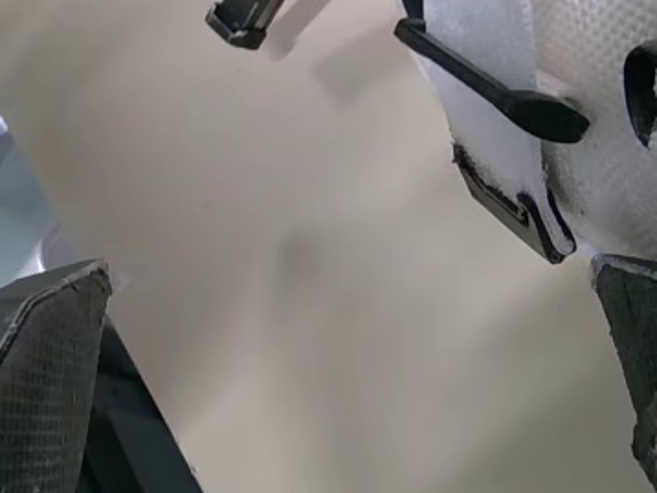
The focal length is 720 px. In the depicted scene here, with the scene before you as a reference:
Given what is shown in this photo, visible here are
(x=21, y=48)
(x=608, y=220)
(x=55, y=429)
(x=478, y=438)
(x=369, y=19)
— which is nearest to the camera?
(x=55, y=429)

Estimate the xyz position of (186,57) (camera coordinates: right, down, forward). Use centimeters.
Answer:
(-4.2, -5.6, 21.0)

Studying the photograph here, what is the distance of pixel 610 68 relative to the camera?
0.080 meters

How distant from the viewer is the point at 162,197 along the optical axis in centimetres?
19.7

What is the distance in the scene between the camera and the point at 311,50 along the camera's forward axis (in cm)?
18.7

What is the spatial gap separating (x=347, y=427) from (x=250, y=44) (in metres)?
0.094

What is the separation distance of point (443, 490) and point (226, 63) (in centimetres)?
12.7

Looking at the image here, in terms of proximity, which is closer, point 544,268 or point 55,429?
point 55,429

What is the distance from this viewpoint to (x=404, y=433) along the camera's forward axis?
5.63 inches

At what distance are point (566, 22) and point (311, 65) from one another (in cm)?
11.1

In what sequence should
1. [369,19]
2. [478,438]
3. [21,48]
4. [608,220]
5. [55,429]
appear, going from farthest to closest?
[21,48] > [369,19] > [478,438] > [608,220] > [55,429]

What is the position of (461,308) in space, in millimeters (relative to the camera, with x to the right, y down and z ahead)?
(26, 12, 145)

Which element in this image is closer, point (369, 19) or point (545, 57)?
point (545, 57)

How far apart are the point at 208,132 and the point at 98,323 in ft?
0.346

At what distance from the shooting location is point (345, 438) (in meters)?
0.149

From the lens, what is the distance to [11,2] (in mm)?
268

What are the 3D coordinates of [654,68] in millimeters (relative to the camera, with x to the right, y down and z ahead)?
(34, -19, 75)

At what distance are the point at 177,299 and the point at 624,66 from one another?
13.0 centimetres

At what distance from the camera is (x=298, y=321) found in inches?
6.43

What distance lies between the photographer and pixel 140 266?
0.193 m

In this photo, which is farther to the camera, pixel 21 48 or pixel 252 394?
pixel 21 48

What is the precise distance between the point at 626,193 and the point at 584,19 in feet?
0.080

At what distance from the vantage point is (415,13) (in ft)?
0.406
